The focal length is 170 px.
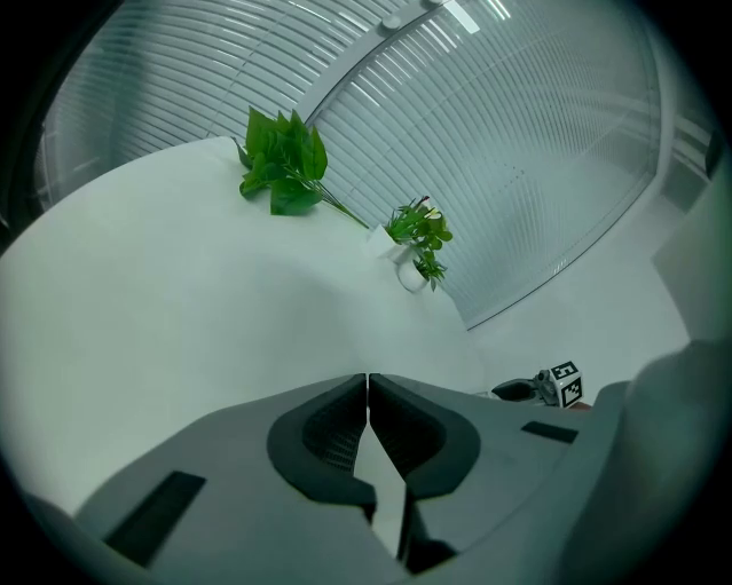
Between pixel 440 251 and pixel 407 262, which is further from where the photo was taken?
pixel 440 251

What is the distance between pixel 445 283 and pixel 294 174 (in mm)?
594

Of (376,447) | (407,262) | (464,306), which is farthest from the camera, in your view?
(464,306)

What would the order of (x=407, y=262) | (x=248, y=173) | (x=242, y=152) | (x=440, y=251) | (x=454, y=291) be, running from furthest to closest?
1. (x=454, y=291)
2. (x=440, y=251)
3. (x=407, y=262)
4. (x=242, y=152)
5. (x=248, y=173)

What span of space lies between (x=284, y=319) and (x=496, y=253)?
0.698 metres

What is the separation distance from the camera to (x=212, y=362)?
0.270ft

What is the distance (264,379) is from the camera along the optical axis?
0.328 ft

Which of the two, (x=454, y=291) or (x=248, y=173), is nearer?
(x=248, y=173)

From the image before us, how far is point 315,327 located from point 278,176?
210 mm

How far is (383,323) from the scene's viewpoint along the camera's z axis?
0.237 m

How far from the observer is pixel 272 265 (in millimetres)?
159

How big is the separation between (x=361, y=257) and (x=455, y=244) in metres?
0.359

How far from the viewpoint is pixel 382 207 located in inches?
15.96

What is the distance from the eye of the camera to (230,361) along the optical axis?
0.091 meters

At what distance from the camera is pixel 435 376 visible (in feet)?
0.838

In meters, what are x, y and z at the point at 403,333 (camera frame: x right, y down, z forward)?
(0.058, 0.064, 0.260)

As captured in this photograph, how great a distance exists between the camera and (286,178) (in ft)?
0.688

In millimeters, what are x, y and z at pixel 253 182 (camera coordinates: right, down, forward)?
(-132, -130, 163)

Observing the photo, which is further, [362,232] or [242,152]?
[362,232]

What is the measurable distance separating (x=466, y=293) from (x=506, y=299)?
1.051 ft

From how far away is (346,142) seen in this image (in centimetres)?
29.2

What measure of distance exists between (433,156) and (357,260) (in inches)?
11.99

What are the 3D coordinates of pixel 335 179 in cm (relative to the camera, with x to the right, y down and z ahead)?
(-6.9, -25.5, 34.6)
